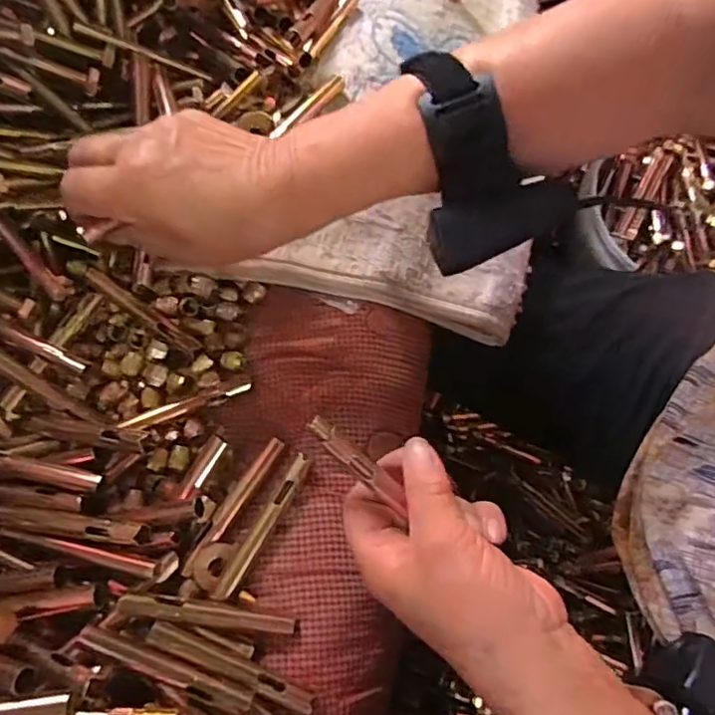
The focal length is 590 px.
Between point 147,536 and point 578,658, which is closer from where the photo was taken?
point 578,658

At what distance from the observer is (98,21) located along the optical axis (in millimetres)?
385

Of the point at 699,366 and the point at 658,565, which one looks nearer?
the point at 658,565

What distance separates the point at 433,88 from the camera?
0.277 metres

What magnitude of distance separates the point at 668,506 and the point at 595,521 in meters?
0.321

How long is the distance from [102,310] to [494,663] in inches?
11.91

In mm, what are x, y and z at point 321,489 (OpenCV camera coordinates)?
(-20, 72, 321)

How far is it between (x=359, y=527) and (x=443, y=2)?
14.87 inches

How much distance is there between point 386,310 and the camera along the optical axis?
1.194 ft

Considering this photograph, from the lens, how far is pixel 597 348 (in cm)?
45.2

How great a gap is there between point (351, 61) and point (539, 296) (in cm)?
21.9

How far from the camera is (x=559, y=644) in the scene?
23.8 cm

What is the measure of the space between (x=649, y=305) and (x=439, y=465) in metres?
0.263

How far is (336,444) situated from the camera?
0.276 m

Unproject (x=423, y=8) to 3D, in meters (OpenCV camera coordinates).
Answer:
(0.048, -0.253, 0.425)

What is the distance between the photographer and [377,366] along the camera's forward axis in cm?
35.4

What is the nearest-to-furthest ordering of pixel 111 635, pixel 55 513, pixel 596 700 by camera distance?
pixel 596 700
pixel 111 635
pixel 55 513

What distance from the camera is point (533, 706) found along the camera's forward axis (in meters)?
0.224

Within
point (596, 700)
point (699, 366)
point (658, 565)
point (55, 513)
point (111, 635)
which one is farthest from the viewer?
point (699, 366)

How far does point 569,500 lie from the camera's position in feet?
2.138

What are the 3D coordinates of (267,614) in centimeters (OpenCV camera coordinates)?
(-4.6, 13.1, 29.8)

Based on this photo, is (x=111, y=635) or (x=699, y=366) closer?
(x=111, y=635)
